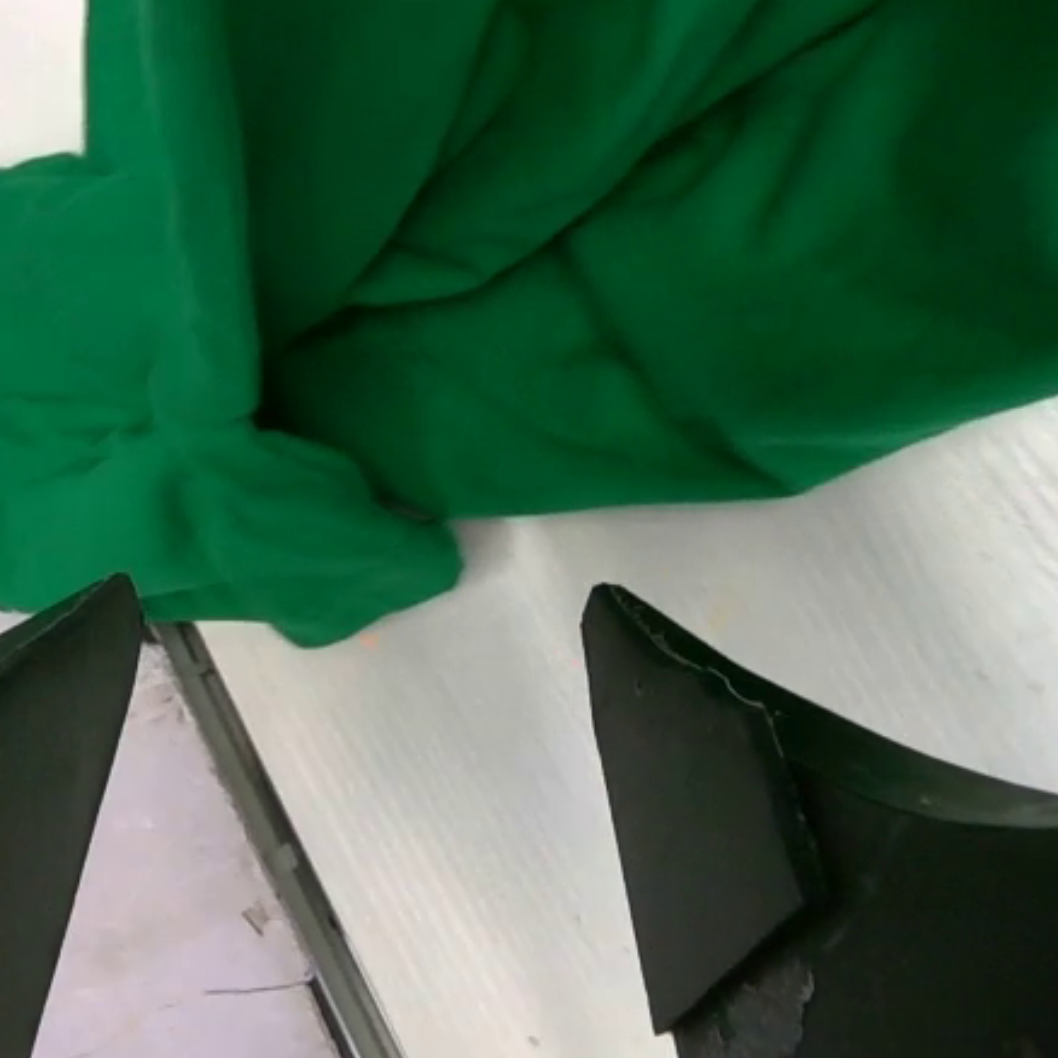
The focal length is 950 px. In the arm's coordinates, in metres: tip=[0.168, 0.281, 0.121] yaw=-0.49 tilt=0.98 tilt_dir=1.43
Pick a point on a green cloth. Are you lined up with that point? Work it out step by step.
Green cloth: pixel (460, 208)
Spot straight below the gripper: (560, 568)
Gap right in the picture ≈ -0.012 m
Gap up in the picture ≈ 0.083 m
Picture right, in the arm's axes = (cos(yaw), sin(yaw)) = (cos(-0.49), sin(-0.49)) = (0.882, -0.471)
Picture up, in the arm's axes = (-sin(yaw), cos(yaw)) = (0.471, 0.882)
Move = gap right × picture right + gap up × picture up = -0.012 × (0.882, -0.471) + 0.083 × (0.471, 0.882) = (0.029, 0.079) m
Target = tip + move = (0.168, 0.281) + (0.029, 0.079) = (0.197, 0.360) m
Distance to move = √(0.029² + 0.079²) = 0.084 m
Lined up (within 0.02 m)? 0.084 ≥ 0.02, so no
